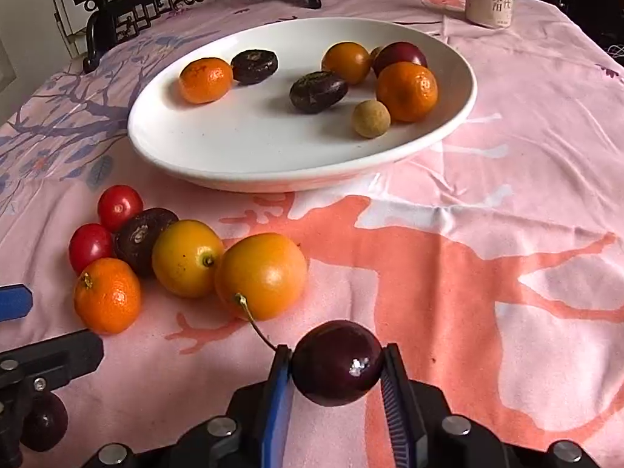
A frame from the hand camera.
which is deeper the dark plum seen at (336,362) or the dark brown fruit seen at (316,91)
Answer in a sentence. Of the dark plum seen at (336,362) and the dark brown fruit seen at (316,91), the one with the larger depth is the dark brown fruit.
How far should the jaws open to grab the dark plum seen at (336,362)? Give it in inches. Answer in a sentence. The dark plum seen at (336,362) measures 1.1 in across.
